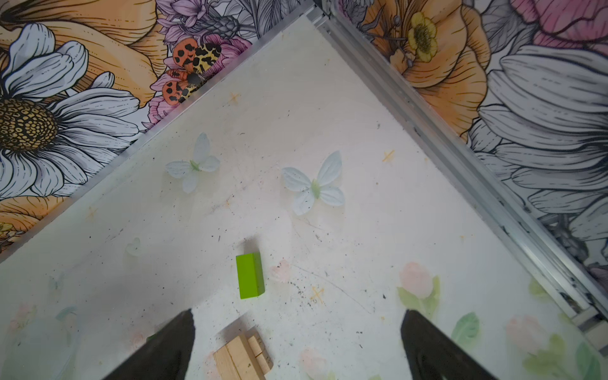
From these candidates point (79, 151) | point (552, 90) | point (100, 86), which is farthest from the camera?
point (79, 151)

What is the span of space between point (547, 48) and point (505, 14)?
5.1 cm

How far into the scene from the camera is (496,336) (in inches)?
10.62

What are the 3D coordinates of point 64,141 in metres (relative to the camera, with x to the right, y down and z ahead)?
(-0.437, -0.107, 0.399)

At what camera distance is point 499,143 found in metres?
0.304

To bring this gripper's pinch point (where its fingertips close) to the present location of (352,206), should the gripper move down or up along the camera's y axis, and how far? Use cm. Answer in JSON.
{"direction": "up", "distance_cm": 4.2}

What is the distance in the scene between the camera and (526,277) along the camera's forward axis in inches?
10.77

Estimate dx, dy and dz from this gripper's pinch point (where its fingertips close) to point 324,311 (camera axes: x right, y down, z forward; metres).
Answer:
(0.040, 0.103, 0.224)

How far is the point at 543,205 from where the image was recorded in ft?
0.978

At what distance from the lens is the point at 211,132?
1.370 ft

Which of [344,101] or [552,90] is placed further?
[344,101]

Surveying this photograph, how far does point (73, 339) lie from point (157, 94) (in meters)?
0.473

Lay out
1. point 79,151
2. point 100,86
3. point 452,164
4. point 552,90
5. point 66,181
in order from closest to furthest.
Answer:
point 552,90 → point 452,164 → point 100,86 → point 79,151 → point 66,181

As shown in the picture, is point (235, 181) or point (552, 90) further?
point (235, 181)

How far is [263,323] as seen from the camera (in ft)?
1.095

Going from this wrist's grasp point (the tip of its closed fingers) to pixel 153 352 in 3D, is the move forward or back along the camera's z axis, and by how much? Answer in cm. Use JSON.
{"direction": "back", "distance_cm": 2.5}

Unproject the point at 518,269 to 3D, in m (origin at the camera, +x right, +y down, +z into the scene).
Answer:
(0.287, 0.083, 0.277)

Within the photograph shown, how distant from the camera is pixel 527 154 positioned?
10.95 inches

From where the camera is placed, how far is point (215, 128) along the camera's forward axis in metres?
0.416

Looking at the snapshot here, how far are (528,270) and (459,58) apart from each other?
276 millimetres

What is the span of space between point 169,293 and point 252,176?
0.243 m

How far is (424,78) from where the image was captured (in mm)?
357

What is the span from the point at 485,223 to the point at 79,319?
0.717m

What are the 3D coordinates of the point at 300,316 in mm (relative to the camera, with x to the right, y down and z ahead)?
(4, 164, 324)

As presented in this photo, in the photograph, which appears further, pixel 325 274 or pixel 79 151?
pixel 79 151

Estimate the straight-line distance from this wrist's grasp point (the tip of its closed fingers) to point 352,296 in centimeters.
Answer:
24.7

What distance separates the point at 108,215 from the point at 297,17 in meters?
0.541
